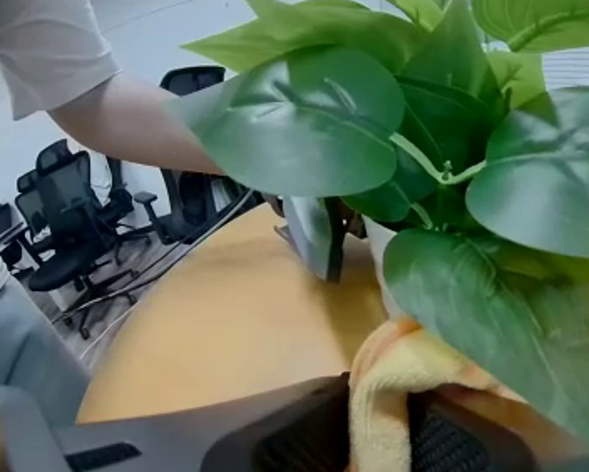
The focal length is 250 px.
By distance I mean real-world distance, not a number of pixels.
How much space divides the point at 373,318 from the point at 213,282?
176mm

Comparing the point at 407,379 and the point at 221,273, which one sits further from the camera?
the point at 221,273

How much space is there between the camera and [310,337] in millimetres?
180

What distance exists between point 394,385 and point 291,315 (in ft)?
0.44

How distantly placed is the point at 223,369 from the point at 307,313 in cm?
7.6

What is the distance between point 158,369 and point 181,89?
117.6 centimetres

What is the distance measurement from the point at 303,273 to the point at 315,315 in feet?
0.20

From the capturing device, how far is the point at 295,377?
0.15m

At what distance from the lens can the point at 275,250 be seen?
1.010 feet

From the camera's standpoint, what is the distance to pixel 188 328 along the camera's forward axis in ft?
0.72

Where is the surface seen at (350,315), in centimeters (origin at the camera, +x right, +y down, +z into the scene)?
(4.2, 6.2, 18.8)

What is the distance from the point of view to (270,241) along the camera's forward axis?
1.084 feet

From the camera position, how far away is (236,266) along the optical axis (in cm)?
29.3

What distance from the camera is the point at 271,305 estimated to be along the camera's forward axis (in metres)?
0.22

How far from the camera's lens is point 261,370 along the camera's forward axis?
0.17m

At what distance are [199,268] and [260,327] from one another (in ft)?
0.46

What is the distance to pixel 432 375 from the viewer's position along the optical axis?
0.07 m

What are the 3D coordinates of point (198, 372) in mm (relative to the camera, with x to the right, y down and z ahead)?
(-75, 97, 176)

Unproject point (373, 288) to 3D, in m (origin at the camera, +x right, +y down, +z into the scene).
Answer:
(0.067, 0.046, 0.207)
